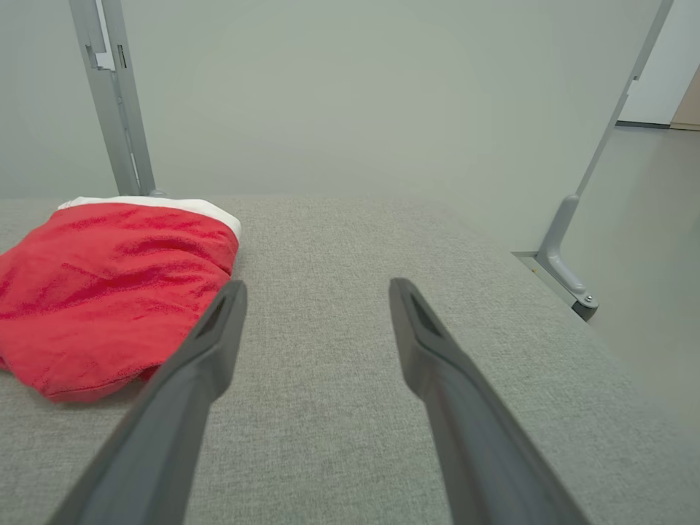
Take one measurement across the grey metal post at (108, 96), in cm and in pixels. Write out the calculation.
True span ≈ 7.5 cm
Endpoints: (94, 100), (136, 91)
Span in pixels = √((136 - 94)² + (100 - 91)²) = 43 px
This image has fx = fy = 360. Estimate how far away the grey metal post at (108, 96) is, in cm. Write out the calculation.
Distance = focal length · true span / span in pixels = 360 · 7.5 / 43 = 62.8 cm
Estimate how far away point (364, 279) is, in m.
0.305
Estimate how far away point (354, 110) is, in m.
0.688
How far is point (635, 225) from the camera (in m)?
1.729
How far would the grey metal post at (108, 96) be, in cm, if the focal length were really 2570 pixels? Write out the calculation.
Distance = focal length · true span / span in pixels = 2570 · 7.5 / 43 = 448.3 cm
